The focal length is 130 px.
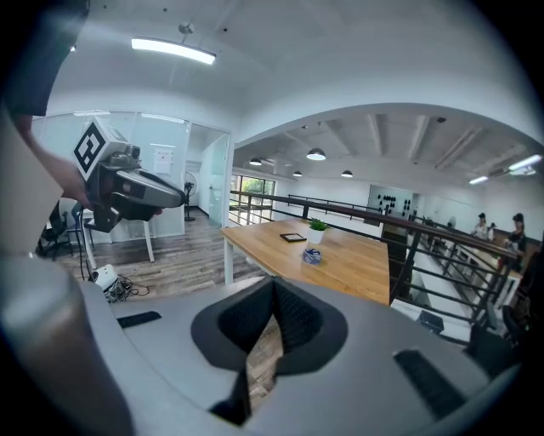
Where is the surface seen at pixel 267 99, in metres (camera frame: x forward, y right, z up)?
(2.002, -0.125, 2.270)

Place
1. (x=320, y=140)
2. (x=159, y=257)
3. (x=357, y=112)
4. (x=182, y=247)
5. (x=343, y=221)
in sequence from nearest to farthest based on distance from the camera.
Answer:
1. (x=357, y=112)
2. (x=159, y=257)
3. (x=182, y=247)
4. (x=320, y=140)
5. (x=343, y=221)

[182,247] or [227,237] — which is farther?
[182,247]

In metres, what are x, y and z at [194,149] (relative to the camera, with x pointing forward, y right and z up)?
(4.051, -2.974, 2.472)

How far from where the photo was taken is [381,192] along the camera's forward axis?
490.2 centimetres

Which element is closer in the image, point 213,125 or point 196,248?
point 196,248

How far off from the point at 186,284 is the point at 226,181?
230.2cm

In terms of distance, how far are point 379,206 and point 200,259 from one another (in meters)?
7.004

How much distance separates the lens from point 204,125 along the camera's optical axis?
7.124 ft

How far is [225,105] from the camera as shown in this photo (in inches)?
90.29

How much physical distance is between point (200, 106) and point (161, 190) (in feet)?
10.401

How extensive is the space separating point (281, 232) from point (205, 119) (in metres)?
2.851

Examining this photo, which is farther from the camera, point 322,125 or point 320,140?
point 320,140

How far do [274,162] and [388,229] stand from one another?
5897mm

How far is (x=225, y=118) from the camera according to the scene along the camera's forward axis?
7.928ft

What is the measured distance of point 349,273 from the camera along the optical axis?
500mm

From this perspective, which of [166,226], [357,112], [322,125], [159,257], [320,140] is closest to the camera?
[357,112]

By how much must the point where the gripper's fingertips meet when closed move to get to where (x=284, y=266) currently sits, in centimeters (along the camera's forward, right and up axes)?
(42.6, 5.3, -16.5)

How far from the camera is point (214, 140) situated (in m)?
3.286

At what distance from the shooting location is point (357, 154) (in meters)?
4.854

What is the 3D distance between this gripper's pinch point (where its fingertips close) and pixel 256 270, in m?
1.683

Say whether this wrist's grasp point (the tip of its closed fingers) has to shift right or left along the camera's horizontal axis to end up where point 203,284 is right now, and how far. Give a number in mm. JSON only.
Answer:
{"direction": "left", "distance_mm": 787}

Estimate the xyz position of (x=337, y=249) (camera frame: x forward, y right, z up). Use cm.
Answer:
(75.6, 40.9, -21.4)

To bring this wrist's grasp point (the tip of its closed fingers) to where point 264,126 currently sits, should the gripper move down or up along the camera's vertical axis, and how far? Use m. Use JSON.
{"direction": "up", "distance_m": 1.679}

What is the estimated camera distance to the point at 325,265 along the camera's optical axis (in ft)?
1.850

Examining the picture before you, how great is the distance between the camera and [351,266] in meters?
0.556

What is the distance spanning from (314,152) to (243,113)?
6.664 ft
